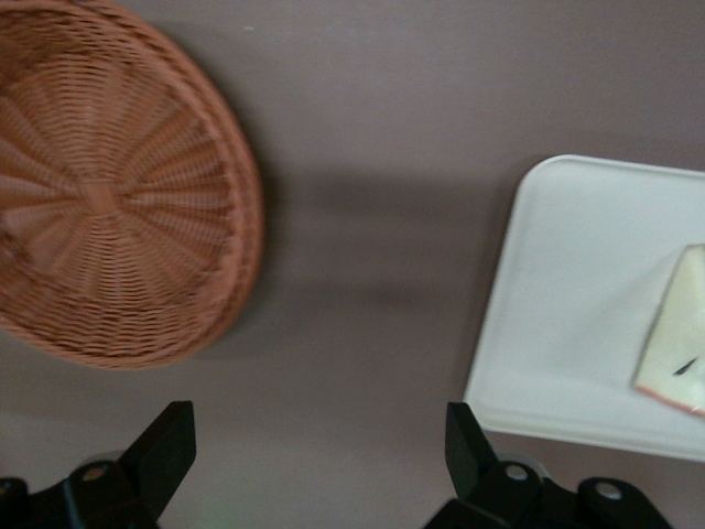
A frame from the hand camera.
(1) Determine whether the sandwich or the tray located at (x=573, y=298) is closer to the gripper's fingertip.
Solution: the tray
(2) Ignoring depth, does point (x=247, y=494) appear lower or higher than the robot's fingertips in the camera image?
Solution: lower
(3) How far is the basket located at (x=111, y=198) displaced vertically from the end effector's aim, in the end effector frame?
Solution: up 79 mm
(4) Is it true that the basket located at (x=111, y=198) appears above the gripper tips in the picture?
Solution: yes
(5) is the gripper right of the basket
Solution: yes
